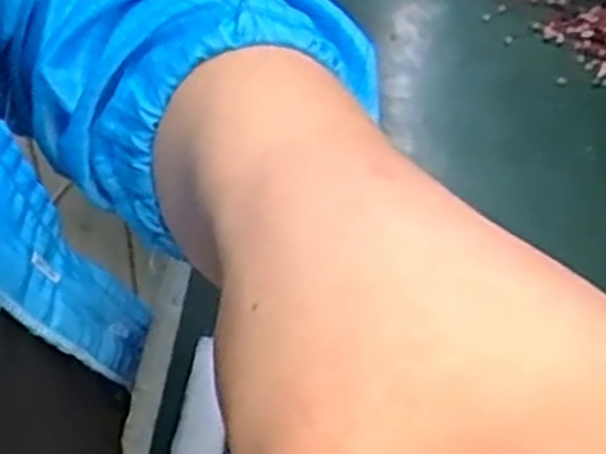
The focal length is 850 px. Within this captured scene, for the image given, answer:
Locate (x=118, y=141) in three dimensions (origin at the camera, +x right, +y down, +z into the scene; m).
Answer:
(-0.053, -0.025, 0.240)

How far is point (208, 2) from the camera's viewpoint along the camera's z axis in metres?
0.23

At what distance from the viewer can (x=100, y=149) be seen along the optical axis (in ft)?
0.82

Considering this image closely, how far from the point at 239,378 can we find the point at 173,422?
21.9 cm

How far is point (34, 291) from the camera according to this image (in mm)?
269

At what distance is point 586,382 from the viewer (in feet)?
0.43

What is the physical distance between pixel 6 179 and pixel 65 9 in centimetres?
7.8

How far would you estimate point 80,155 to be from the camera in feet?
0.86

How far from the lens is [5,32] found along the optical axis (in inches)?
11.73

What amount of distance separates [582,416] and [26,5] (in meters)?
0.24

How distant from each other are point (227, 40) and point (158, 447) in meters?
0.20

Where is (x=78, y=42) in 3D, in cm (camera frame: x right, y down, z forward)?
(-7.0, -5.8, 26.2)

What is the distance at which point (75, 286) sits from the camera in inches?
12.10

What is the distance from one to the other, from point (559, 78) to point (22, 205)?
1.339ft

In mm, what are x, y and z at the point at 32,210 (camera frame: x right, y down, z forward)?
(-83, -5, 254)

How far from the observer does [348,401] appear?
13.6 cm

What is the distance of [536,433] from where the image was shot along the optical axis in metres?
0.13

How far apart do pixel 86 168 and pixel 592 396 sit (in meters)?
0.18
